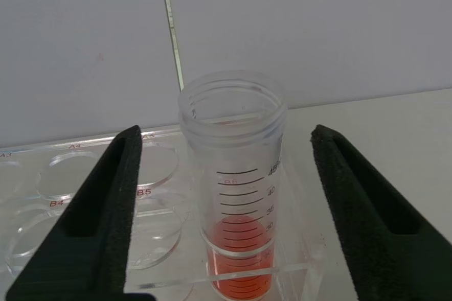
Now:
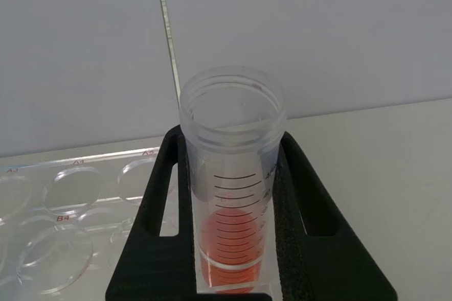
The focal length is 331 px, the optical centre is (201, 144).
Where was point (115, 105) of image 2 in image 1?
[113, 90]
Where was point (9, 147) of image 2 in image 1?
[2, 133]
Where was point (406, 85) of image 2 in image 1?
[414, 76]
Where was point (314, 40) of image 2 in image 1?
[322, 26]
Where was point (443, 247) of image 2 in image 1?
out of view
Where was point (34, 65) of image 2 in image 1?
[29, 46]
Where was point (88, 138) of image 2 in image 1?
[84, 124]
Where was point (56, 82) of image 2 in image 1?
[52, 64]
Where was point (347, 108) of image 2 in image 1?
[352, 99]
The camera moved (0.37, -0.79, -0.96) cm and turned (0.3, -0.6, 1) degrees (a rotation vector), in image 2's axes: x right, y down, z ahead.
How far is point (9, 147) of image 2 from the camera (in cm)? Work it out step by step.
Match in image 1: (2, 133)
Lens distortion: small
With the camera's turn undone = (2, 133) rotated by (-0.3, 0.6, -1) degrees = (7, 138)
Shift in y = 138 − 147 = -9 px, too small to triangulate
Estimated depth ≈ 29.9 cm
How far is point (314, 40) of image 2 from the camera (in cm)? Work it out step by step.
Match in image 1: (322, 26)
Lens distortion: small
With the camera's turn undone = (322, 26) rotated by (-0.3, 0.6, -1) degrees = (324, 25)
Shift in y = 25 − 40 = -15 px
Pixels from centre = 25 − 144 = -119 px
Depth = (focal length × move down − pixels from centre × move ahead) / shift = (331 × (-0.79) − (-119) × (-0.96)) / (-15) = (-261.49 − 114.24) / (-15) = -375.73 / (-15) = 25.0 cm
